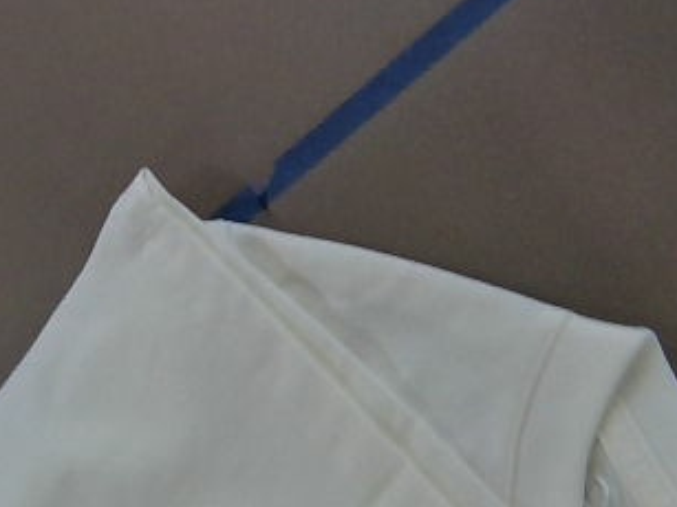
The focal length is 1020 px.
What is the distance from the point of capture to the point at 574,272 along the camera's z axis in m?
0.306

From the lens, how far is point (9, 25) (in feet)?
1.220

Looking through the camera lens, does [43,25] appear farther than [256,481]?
Yes

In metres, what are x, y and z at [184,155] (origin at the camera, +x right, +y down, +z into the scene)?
(-0.053, -0.034, 0.346)

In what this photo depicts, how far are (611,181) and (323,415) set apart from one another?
0.365 feet

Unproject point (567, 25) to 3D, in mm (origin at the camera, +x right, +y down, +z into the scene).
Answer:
(69, -69, 314)

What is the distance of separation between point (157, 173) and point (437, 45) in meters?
0.104

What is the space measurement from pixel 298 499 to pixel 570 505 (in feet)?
0.264

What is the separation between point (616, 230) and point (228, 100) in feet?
0.432

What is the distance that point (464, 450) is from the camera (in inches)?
12.05

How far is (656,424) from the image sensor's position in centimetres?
29.3

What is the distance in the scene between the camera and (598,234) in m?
0.305

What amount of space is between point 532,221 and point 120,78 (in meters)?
0.152

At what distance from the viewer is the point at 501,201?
1.028 feet

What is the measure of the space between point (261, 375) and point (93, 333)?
0.063 meters

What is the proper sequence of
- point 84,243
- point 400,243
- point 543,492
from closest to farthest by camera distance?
point 543,492 → point 400,243 → point 84,243

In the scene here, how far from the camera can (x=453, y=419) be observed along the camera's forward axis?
0.308m

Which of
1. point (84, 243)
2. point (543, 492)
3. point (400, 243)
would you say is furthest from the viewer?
point (84, 243)

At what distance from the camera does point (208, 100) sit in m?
0.345

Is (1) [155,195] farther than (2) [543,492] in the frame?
Yes

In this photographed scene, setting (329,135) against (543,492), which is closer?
(543,492)

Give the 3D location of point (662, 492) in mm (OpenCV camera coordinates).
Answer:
(88, 65, 291)

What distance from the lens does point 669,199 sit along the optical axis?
301 millimetres
